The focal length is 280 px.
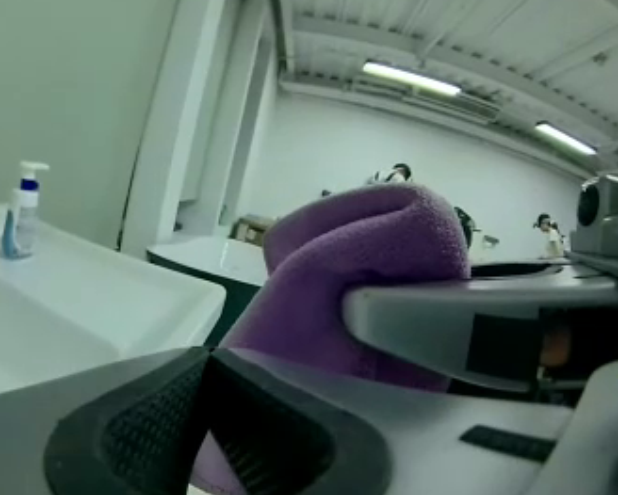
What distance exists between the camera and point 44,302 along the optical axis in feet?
0.857

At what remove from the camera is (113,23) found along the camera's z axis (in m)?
0.643

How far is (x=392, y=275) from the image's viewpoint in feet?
0.416

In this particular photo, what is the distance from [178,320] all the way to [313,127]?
3947mm

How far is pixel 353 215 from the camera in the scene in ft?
0.470

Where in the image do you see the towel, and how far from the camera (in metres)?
(355, 260), 0.128 metres

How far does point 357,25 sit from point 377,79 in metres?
1.163

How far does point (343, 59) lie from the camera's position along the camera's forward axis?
129.49 inches

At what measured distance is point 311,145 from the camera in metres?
3.909

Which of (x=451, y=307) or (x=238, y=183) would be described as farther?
(x=238, y=183)

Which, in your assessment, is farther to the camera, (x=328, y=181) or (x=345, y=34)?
(x=328, y=181)

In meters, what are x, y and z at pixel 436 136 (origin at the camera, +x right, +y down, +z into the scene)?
(1.891, -1.508, 4.031)

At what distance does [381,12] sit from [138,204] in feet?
9.312

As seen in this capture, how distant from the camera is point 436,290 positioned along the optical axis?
4.03 inches

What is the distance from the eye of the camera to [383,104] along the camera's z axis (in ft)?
12.461

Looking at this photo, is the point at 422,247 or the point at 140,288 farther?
the point at 140,288

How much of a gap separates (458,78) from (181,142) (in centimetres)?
346.0

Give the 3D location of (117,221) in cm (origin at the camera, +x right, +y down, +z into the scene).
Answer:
(-87.1, -10.6, 110.9)
